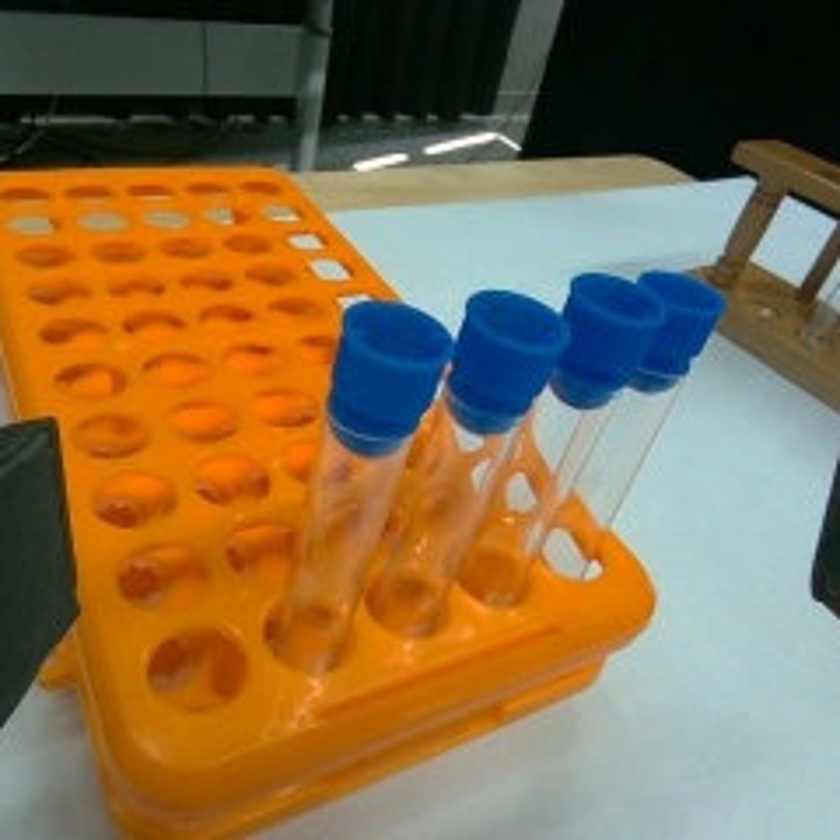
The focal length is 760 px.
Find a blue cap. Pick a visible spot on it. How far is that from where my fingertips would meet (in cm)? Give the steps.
Where the fingertips would meet: pixel (436, 471), depth ≈ 11.4 cm
Blue cap: pixel (512, 334), depth ≈ 11.7 cm
Forward = object depth - fingertip depth = 11.7 - 11.4 = 0.3 cm
Right of the fingertips ≈ 1.2 cm
Down from the fingertips ≈ -2.1 cm
Distance = √(forward² + right² + down²) = √(0.3² + 1.2² + (-2.1)²) = 2.4 cm
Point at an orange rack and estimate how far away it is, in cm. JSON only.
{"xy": [173, 278], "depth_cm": 24.4}
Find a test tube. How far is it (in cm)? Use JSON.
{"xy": [393, 351], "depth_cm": 11.1}
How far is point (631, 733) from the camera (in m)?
0.20
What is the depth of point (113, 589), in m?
0.15
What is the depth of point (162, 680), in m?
0.14
